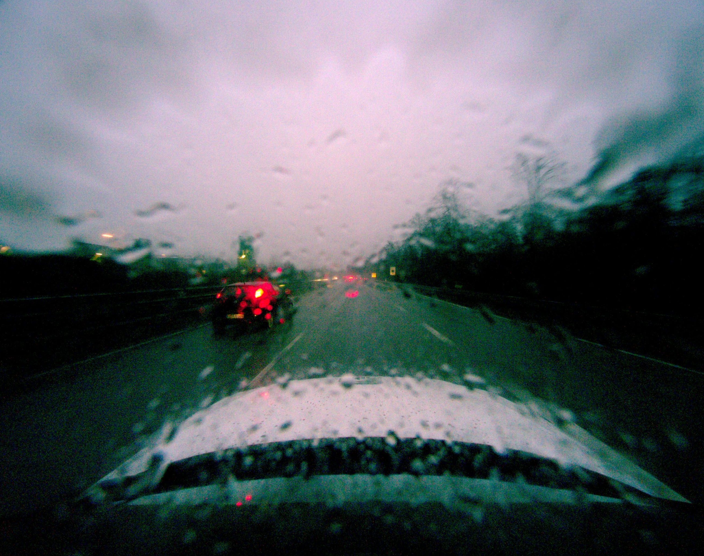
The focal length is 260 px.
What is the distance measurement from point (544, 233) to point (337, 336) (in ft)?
44.8

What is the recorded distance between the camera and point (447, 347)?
5.75m

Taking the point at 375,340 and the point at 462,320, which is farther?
the point at 462,320

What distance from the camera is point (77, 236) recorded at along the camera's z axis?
23.4m

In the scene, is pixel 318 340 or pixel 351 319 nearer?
pixel 318 340

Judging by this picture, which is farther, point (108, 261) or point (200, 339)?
point (108, 261)

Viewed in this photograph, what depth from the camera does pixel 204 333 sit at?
238 inches

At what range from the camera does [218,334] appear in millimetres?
6100

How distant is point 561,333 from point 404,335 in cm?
426

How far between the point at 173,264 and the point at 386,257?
42.5 metres

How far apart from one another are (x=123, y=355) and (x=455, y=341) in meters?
7.03

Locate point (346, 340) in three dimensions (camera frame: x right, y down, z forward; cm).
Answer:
(-12, 149, 643)

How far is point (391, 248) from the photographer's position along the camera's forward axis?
6123cm

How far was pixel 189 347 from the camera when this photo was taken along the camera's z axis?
5907 mm

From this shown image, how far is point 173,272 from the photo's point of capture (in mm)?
29620

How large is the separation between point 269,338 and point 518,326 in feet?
24.2

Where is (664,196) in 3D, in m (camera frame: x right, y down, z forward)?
(35.91, -9.20, 29.52)

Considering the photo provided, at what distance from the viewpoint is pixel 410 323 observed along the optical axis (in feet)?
27.8

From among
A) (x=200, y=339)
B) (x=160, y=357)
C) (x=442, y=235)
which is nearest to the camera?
(x=160, y=357)

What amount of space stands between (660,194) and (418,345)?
143 ft

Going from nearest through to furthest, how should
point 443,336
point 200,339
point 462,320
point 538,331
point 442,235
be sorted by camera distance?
point 200,339 < point 443,336 < point 538,331 < point 462,320 < point 442,235

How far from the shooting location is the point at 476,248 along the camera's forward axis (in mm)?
30393

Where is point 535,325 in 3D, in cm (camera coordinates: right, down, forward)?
(605, 153, 860)
